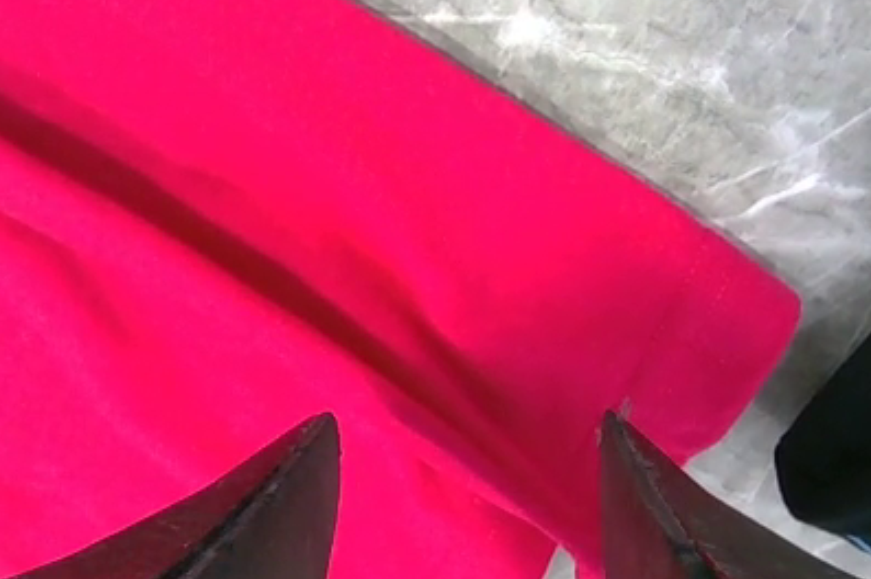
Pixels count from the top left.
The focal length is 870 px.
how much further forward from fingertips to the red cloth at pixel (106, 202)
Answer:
5.0 cm
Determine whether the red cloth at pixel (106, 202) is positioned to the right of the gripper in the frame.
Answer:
no
